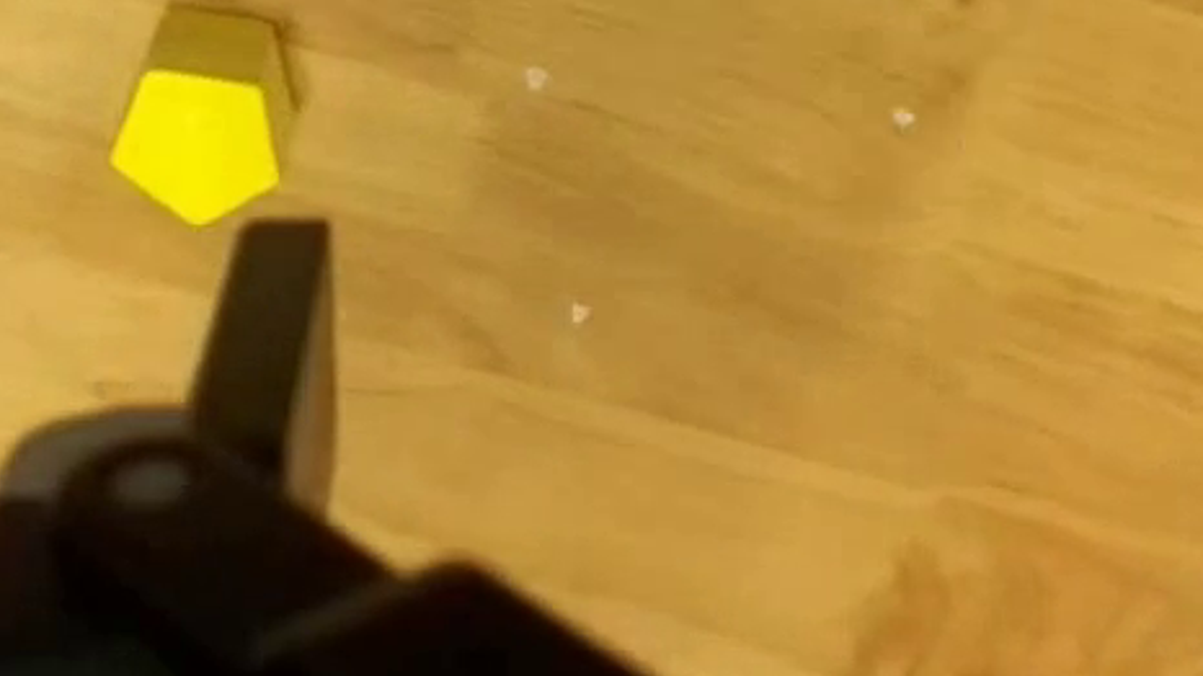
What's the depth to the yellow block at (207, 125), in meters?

0.463 meters

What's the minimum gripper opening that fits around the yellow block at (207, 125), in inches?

1.5 inches

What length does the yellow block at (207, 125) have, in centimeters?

5.4 centimeters

